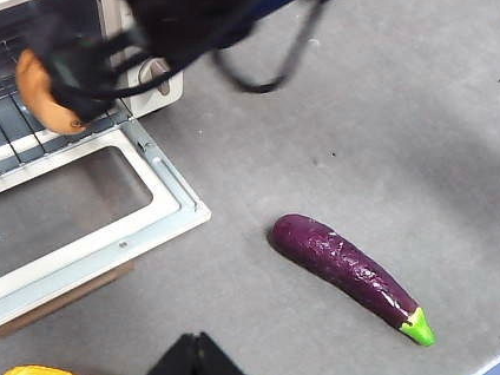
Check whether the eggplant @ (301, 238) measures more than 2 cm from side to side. Yep.
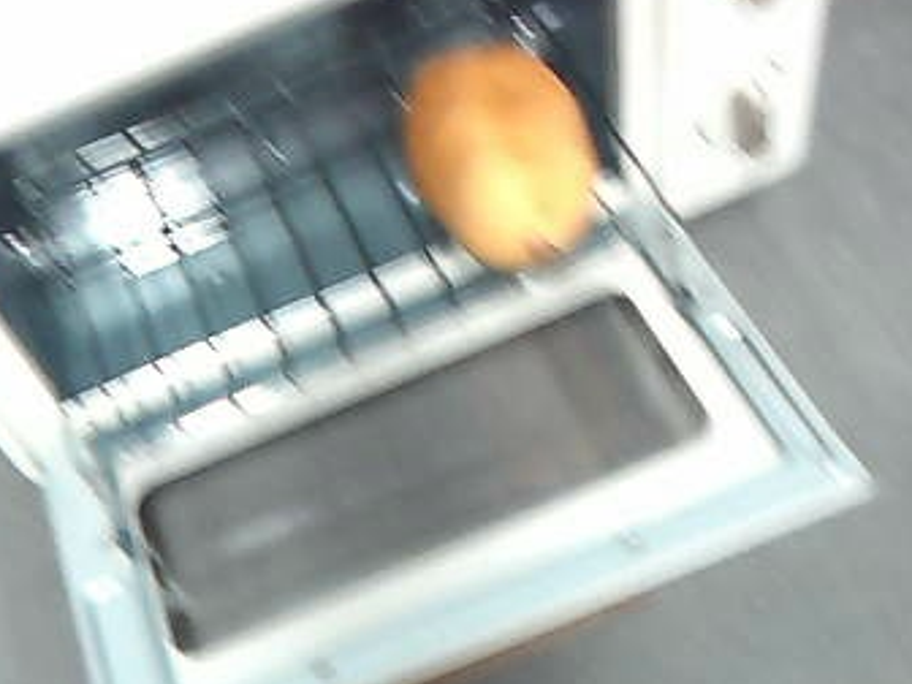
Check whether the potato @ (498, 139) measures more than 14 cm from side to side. Nope.
